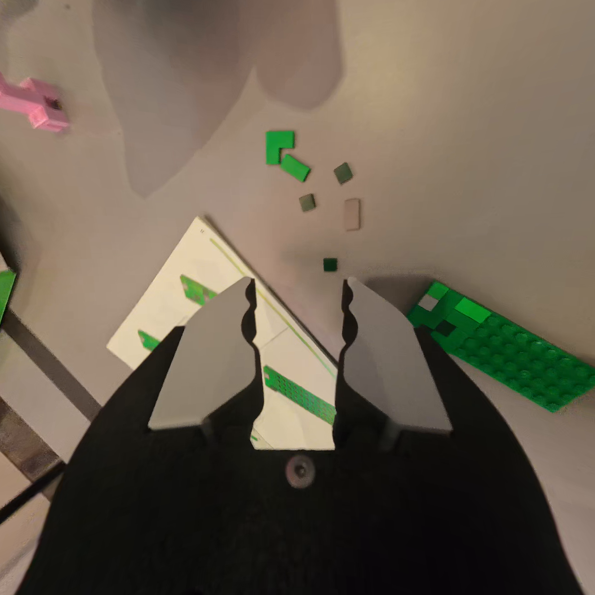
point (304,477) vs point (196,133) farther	point (196,133)
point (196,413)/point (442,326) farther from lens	point (442,326)
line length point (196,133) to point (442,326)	0.19 metres
